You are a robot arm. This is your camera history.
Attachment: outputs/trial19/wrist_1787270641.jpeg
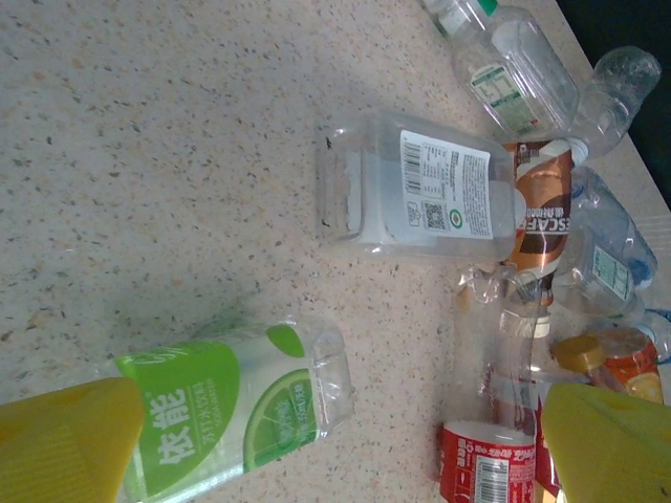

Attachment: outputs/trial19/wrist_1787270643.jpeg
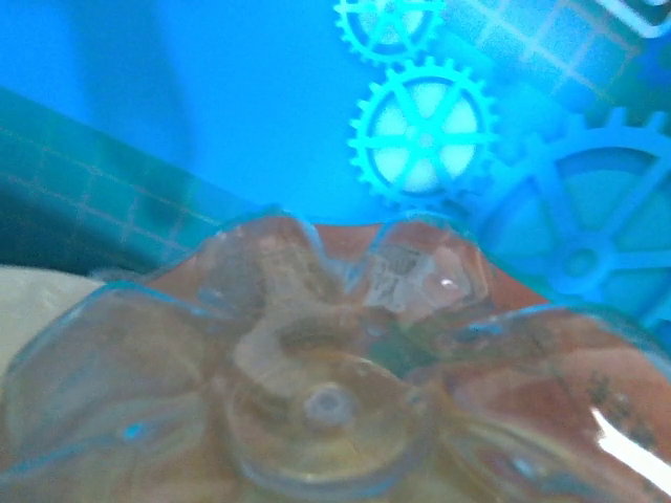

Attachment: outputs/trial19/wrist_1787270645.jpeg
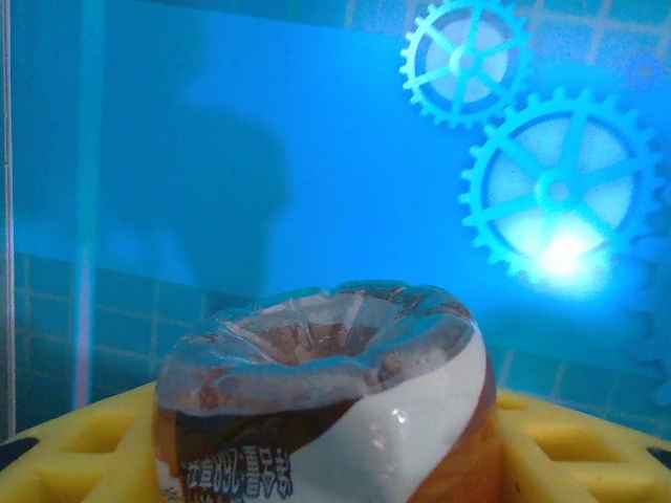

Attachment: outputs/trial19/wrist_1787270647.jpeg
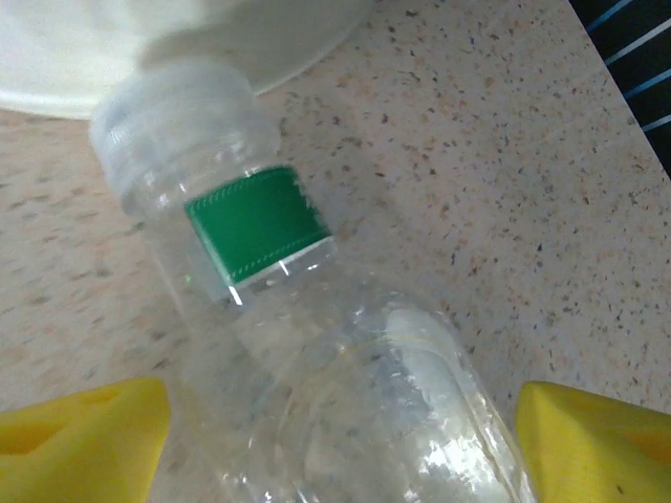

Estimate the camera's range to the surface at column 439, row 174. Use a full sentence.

Measured from the camera, the surface at column 439, row 174 is 15.1 cm away.

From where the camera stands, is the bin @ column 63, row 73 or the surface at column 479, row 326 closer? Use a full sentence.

Comparing the bin @ column 63, row 73 with the surface at column 479, row 326, the nearer to the camera is the bin @ column 63, row 73.

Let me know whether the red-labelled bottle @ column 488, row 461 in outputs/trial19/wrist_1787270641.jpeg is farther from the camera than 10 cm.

Yes.

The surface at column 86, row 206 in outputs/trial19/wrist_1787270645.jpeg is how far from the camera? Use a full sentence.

The distance between the lens and the surface at column 86, row 206 in outputs/trial19/wrist_1787270645.jpeg is 30.3 cm.

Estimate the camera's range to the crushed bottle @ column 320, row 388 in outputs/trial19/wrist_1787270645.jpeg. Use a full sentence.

The image puts the crushed bottle @ column 320, row 388 in outputs/trial19/wrist_1787270645.jpeg at a depth of 5.2 cm.

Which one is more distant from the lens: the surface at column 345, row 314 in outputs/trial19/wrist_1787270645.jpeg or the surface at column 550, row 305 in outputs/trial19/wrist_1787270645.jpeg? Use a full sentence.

Checking the surface at column 345, row 314 in outputs/trial19/wrist_1787270645.jpeg against the surface at column 550, row 305 in outputs/trial19/wrist_1787270645.jpeg, the farther from the camera turns out to be the surface at column 550, row 305 in outputs/trial19/wrist_1787270645.jpeg.

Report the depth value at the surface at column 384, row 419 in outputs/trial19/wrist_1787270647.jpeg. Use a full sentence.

In camera coordinates, the surface at column 384, row 419 in outputs/trial19/wrist_1787270647.jpeg has a depth of 13.2 cm.

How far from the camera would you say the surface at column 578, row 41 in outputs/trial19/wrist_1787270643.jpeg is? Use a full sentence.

From where the picture was taken, the surface at column 578, row 41 in outputs/trial19/wrist_1787270643.jpeg is about 31.3 cm away.

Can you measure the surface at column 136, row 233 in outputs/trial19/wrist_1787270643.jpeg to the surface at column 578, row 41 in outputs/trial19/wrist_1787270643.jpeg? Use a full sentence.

The segment joining the surface at column 136, row 233 in outputs/trial19/wrist_1787270643.jpeg and the surface at column 578, row 41 in outputs/trial19/wrist_1787270643.jpeg has a length of 39.2 cm.

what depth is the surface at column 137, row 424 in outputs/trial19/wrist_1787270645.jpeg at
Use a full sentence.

The distance from the camera to the surface at column 137, row 424 in outputs/trial19/wrist_1787270645.jpeg is 7.0 cm.

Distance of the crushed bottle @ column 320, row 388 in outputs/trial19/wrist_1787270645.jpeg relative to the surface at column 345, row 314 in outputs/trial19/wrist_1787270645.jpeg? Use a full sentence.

The segment joining the surface at column 345, row 314 in outputs/trial19/wrist_1787270645.jpeg and the crushed bottle @ column 320, row 388 in outputs/trial19/wrist_1787270645.jpeg has a length of 3.1 cm.

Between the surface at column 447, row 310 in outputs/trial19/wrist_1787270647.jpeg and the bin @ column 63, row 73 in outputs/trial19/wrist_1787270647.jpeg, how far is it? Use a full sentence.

The distance separating the bin @ column 63, row 73 in outputs/trial19/wrist_1787270647.jpeg and the surface at column 447, row 310 in outputs/trial19/wrist_1787270647.jpeg is roughly 13.0 cm.

